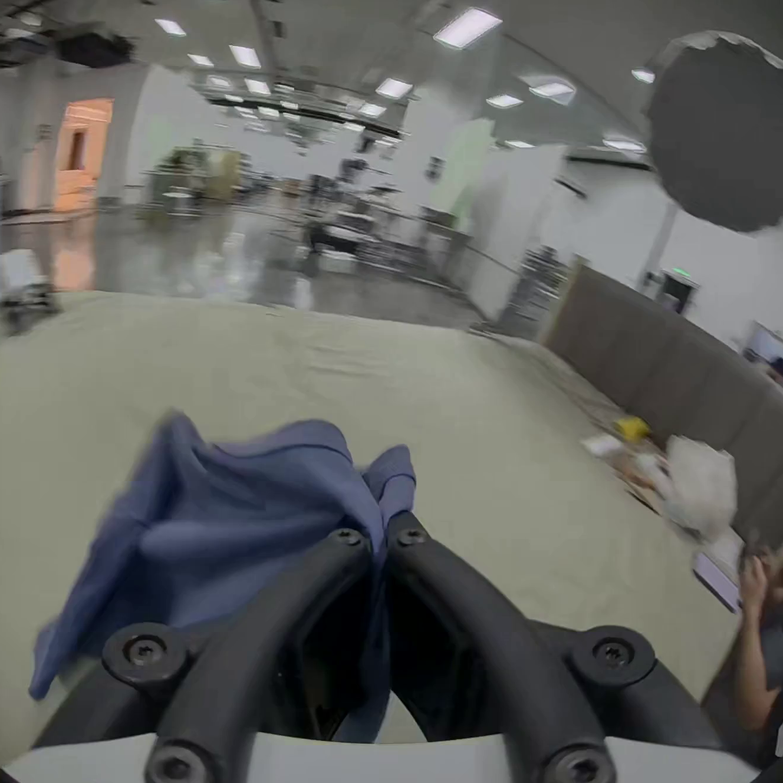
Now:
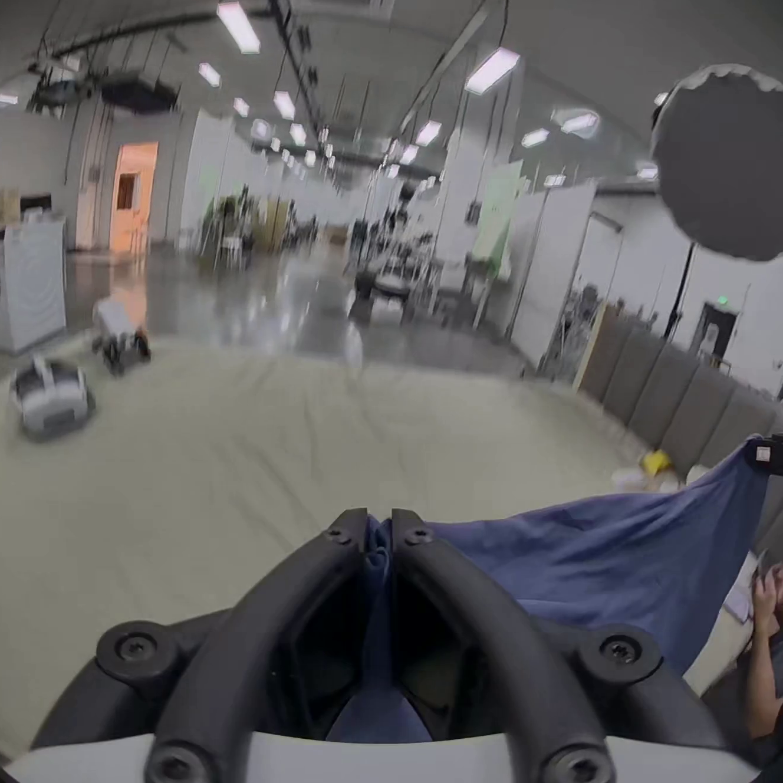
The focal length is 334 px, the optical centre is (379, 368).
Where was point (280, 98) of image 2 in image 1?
[242, 51]
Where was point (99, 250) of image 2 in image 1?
[44, 210]
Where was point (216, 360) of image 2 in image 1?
[128, 310]
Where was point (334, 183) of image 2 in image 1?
[290, 137]
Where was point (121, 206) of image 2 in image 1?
[70, 163]
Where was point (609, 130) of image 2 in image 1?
[583, 99]
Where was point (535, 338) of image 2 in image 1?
[492, 294]
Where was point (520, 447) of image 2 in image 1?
[484, 410]
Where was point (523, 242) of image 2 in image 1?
[486, 199]
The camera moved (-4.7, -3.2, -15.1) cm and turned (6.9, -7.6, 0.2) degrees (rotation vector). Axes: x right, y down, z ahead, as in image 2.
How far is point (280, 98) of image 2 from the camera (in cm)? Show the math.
Match in image 1: (242, 51)
Lens distortion: too large to triangulate
Estimated depth ≈ 530.5 cm
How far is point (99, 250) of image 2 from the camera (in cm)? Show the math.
Match in image 1: (44, 210)
Lens distortion: too large to triangulate
Estimated depth ≈ 495.2 cm
